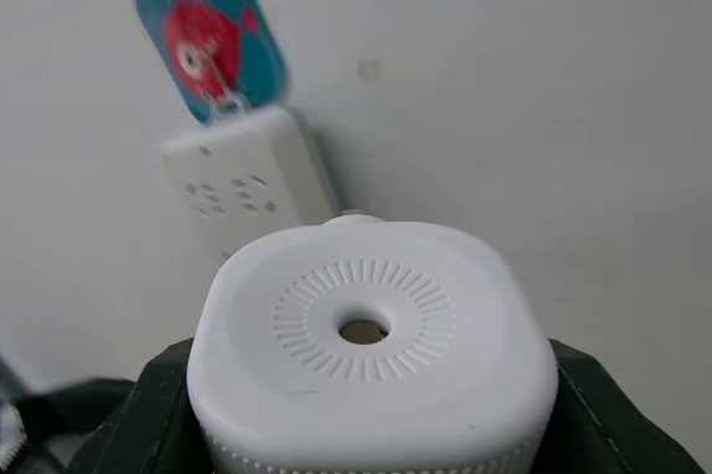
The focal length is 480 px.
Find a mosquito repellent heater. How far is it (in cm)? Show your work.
Pixel: (371, 376)
Endpoints: (189, 396), (551, 403)
Apparent size = √((551 - 189)² + (403 - 396)²) = 362 px
Physical size ≈ 5.1 cm
Depth = focal length · physical size / apparent size = 480 · 5.1 / 362 = 6.8 cm
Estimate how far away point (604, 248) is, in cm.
20.2
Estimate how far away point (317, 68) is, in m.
0.223
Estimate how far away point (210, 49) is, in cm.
24.7
